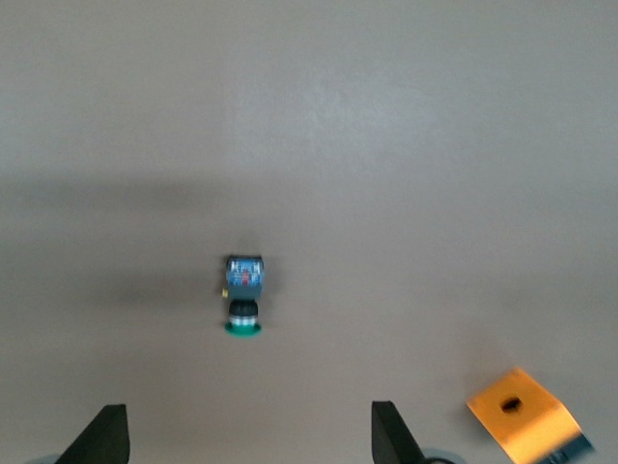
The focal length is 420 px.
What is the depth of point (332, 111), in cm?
38.5
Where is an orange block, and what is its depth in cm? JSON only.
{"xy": [522, 419], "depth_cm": 40.8}
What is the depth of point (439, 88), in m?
0.383
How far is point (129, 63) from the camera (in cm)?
36.8
